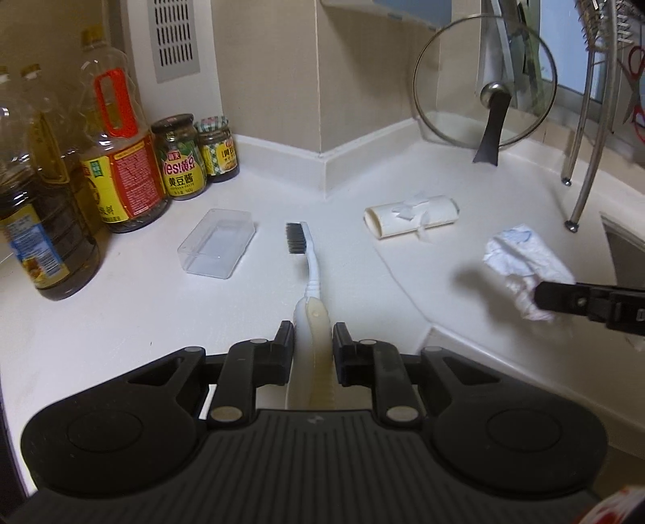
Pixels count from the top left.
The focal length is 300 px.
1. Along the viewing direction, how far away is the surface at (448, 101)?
Maybe 0.625m.
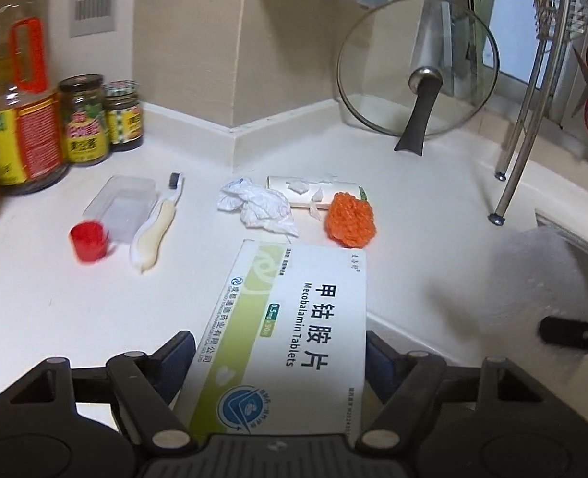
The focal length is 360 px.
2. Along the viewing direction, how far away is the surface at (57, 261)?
Maybe 0.290m.
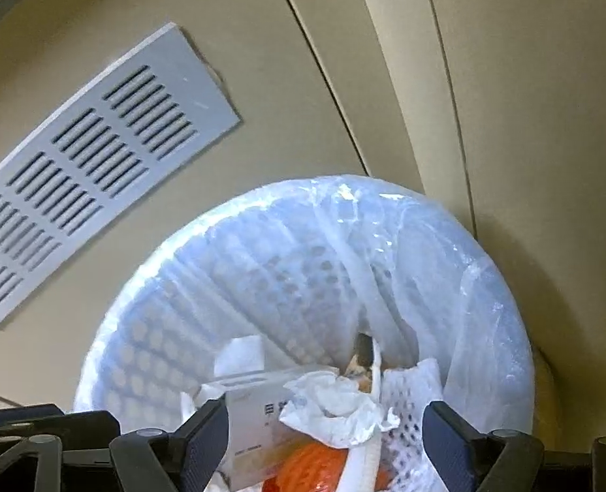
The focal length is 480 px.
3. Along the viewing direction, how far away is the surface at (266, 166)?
Maybe 0.328m.
